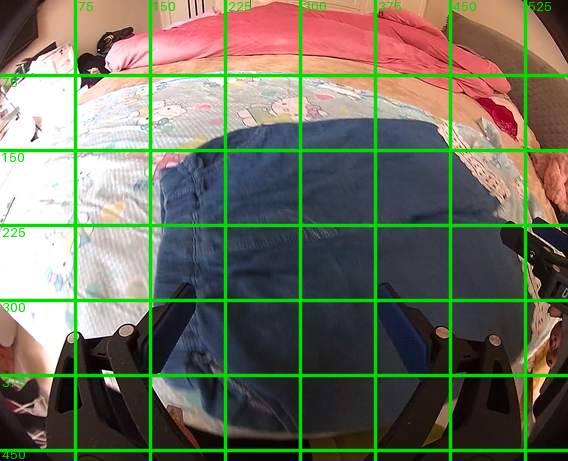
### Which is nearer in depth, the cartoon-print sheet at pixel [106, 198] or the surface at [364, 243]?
the surface at [364, 243]

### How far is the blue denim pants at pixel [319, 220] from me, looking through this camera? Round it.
19 cm

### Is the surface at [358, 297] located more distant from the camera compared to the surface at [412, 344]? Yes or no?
yes

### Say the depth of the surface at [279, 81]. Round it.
37 cm

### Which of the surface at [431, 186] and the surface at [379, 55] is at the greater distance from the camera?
the surface at [379, 55]

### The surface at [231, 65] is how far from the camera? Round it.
43 cm

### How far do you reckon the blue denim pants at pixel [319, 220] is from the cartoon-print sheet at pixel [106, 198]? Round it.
26 cm

